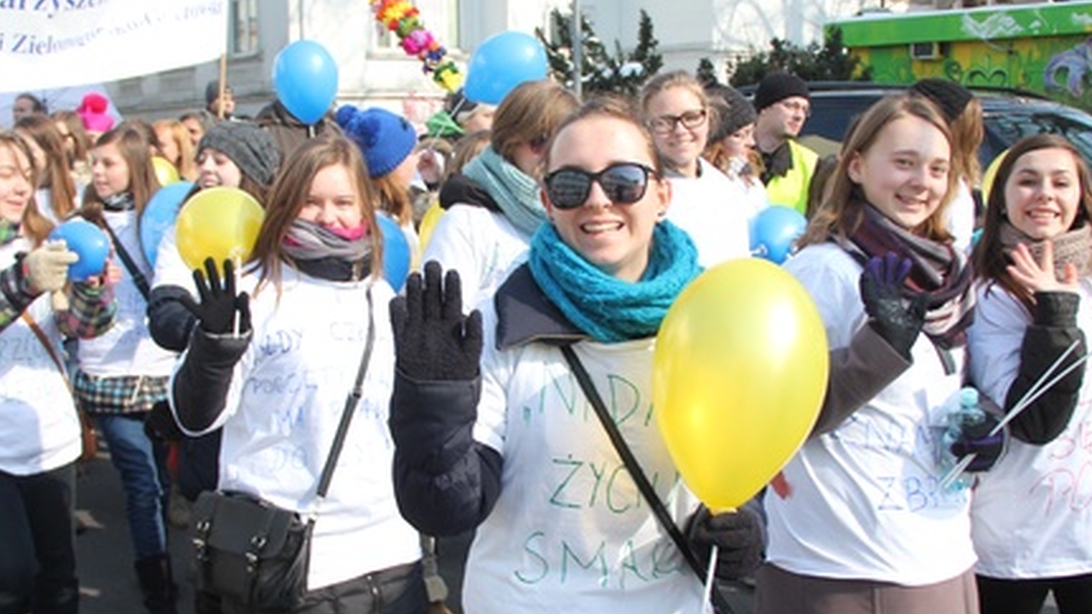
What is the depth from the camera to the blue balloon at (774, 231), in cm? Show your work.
Opposite edges: (778, 205), (778, 264)
True span across the view: about 23.1 cm
Span in the image = 264 - 205 = 59 px
Focal length: about 1330 px
Depth = focal length * true span / span in the image = 1330 * 23.1 / 59 = 520.7 cm
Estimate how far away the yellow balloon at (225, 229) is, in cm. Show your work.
Opposite edges: (174, 226), (261, 226)
True span across the view: about 22.6 cm
Span in the image = 261 - 174 = 87 px
Depth = focal length * true span / span in the image = 1330 * 22.6 / 87 = 345.5 cm
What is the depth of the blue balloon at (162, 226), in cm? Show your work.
Opposite edges: (193, 182), (150, 266)
True span across the view: about 33.0 cm
Span in the image = sqrt((193 - 150)^2 + (266 - 182)^2) = 94 px
Depth = focal length * true span / span in the image = 1330 * 33.0 / 94 = 466.9 cm
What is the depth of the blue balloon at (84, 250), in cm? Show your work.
Opposite edges: (71, 218), (94, 277)
True span across the view: about 18.8 cm
Span in the image = sqrt((94 - 71)^2 + (277 - 218)^2) = 63 px
Depth = focal length * true span / span in the image = 1330 * 18.8 / 63 = 396.9 cm
